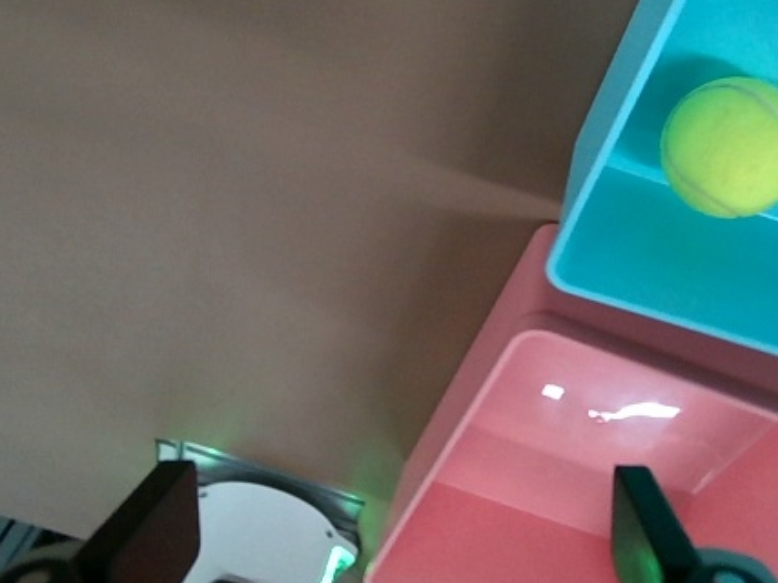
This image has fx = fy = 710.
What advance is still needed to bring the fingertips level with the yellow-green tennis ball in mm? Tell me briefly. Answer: About 175 millimeters, forward only.
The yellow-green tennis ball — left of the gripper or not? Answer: No
